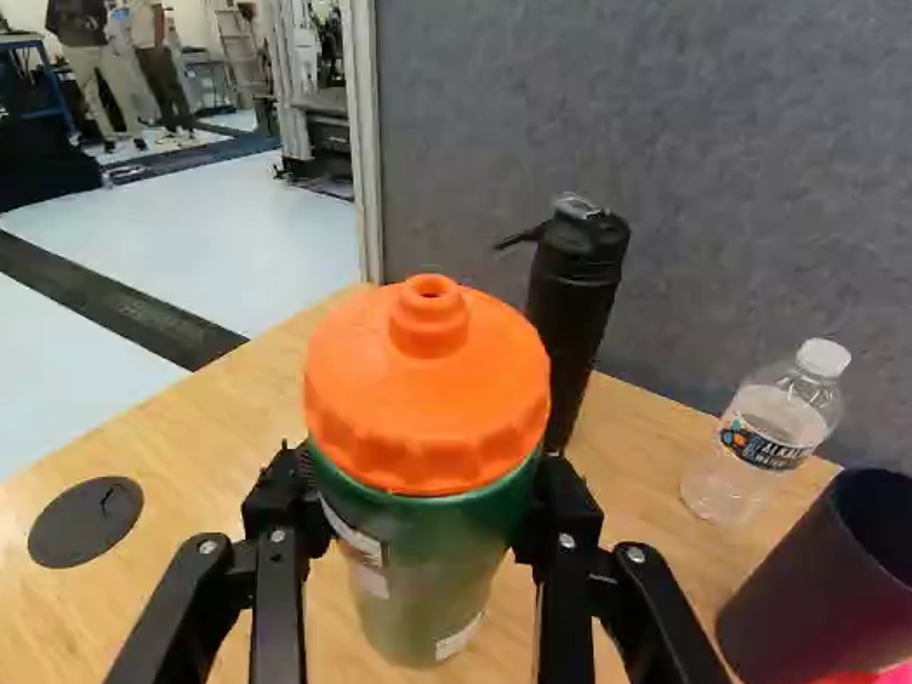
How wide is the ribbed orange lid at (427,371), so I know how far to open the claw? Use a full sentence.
The width across the ribbed orange lid at (427,371) works out to 5.9 cm.
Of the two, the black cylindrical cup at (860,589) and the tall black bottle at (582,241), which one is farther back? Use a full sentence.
Checking the black cylindrical cup at (860,589) against the tall black bottle at (582,241), the farther from the camera turns out to be the tall black bottle.
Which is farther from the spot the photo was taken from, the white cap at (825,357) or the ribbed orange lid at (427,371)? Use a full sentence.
Given the white cap at (825,357) and the ribbed orange lid at (427,371), the farther one from the lens is the white cap.
